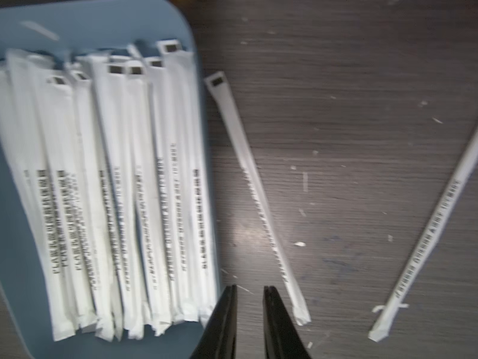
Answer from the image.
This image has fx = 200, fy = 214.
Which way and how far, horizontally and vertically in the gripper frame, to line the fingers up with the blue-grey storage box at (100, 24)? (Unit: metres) It's 0.101 m to the left and 0.114 m up.
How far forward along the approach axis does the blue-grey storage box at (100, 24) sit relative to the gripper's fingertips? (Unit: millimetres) I'd say 92 mm.
